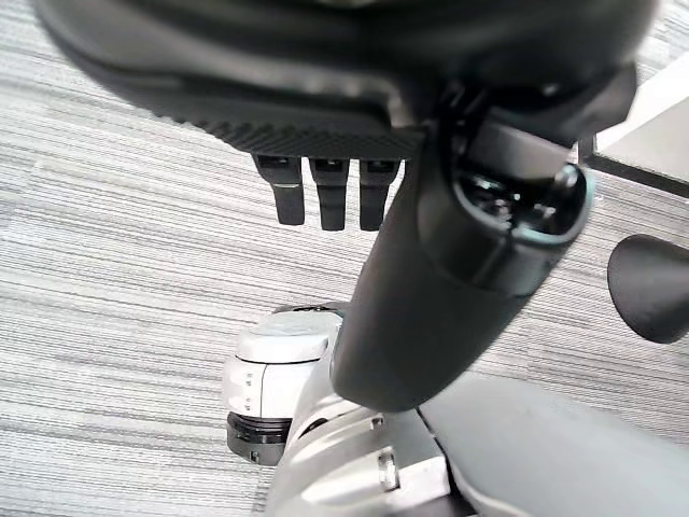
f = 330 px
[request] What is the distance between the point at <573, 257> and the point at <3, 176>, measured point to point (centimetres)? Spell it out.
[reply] One hundred eleven centimetres
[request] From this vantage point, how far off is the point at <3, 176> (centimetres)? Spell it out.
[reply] Fifty-three centimetres
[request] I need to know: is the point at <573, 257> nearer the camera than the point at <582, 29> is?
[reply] No
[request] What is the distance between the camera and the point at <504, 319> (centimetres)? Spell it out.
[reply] Seven centimetres
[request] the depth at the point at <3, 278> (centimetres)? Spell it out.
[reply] Fifty-two centimetres
